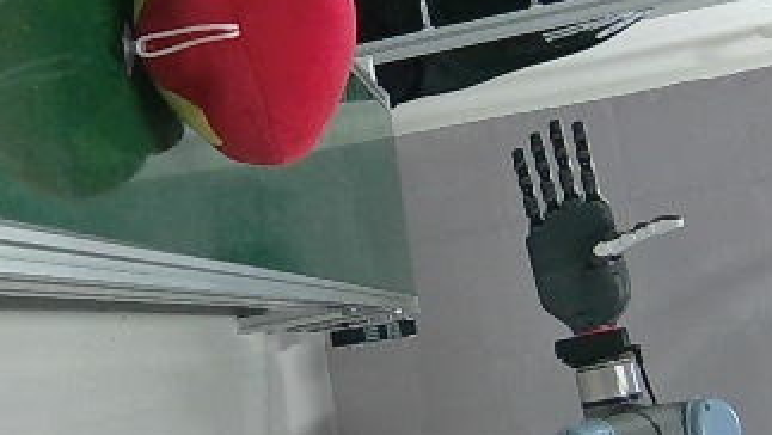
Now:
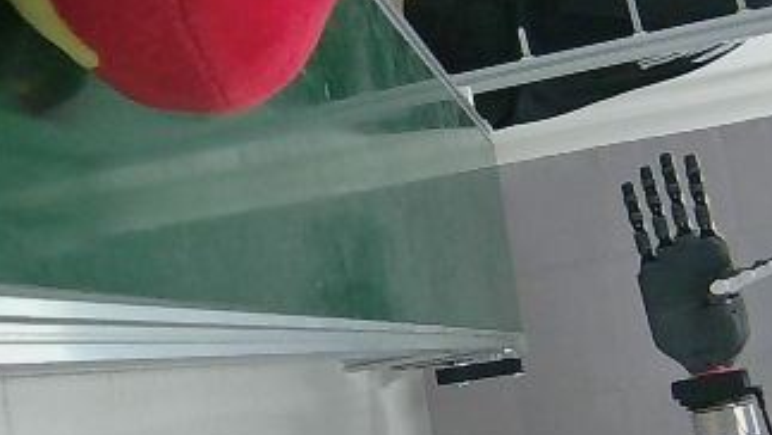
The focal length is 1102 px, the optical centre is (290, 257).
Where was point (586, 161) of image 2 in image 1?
[483, 131]
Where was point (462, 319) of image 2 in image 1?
[342, 274]
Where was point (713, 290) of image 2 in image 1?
[596, 252]
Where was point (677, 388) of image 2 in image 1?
[560, 346]
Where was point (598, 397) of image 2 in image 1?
[493, 361]
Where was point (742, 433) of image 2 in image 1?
[622, 390]
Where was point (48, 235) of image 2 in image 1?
out of view
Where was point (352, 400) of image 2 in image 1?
[247, 361]
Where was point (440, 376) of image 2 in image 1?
[336, 337]
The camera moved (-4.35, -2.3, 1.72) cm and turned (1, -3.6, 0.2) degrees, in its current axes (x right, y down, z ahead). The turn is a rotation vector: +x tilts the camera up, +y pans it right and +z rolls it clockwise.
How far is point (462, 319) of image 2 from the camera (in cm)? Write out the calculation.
Match in image 1: (342, 274)
Lens distortion: small
With the camera's turn undone = (342, 274) rotated by (-1, 3.6, -0.2) degrees = (412, 293)
Disparity in x = 412 − 462 = -50 px
Pixels from centre = 412 − 290 = 122 px
Depth = (focal length × move right − pixels from centre × move ahead) / disparity = (1102 × (-4.35) − 122 × 1.72) / (-50) = (-4793.7 − 209.84) / (-50) = -5003.54 / (-50) = 100.1 cm
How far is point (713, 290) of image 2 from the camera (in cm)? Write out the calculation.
Match in image 1: (596, 252)
Lens distortion: small
With the camera's turn undone = (596, 252) rotated by (-1, 3.6, -0.2) degrees = (672, 270)
Disparity in x = 672 − 713 = -41 px
Pixels from centre = 672 − 290 = 382 px
Depth = (focal length × move right − pixels from centre × move ahead) / disparity = (1102 × (-4.35) − 382 × 1.72) / (-41) = (-4793.7 − 657.04) / (-41) = -5450.74 / (-41) = 132.9 cm
